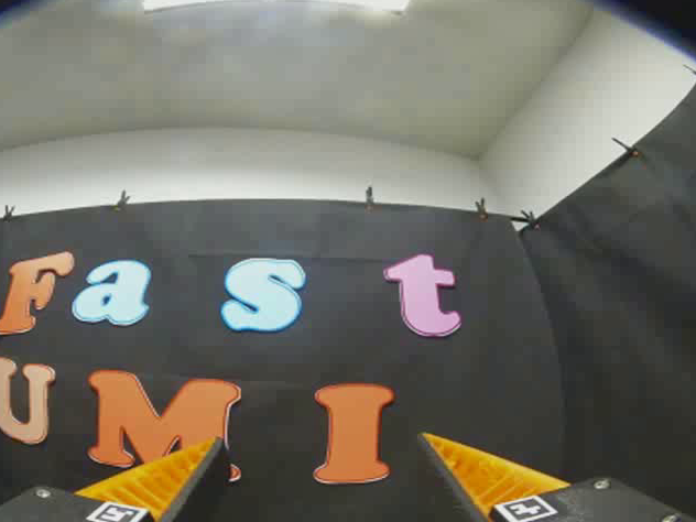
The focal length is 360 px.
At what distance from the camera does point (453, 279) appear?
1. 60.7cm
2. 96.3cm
2.
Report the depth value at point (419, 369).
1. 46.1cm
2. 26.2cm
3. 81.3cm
3.
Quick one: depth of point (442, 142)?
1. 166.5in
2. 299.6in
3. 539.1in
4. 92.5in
4.
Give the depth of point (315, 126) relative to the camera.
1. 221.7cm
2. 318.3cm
1.
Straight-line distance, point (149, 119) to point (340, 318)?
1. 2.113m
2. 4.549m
1.
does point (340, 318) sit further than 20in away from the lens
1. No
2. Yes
2.
